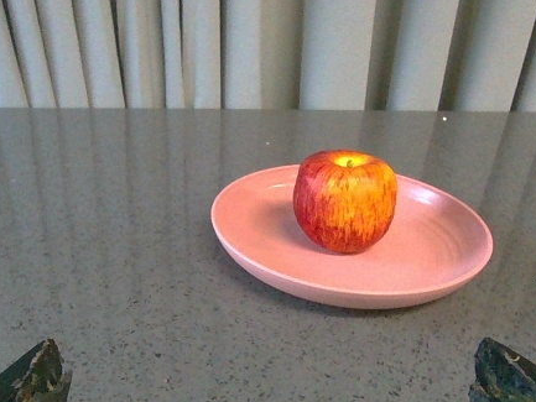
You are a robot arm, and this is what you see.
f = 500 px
To be in line with the apple, the fingertips should slide 8 centimetres to the right.
The distance from the camera to the apple comes out to 32 centimetres.
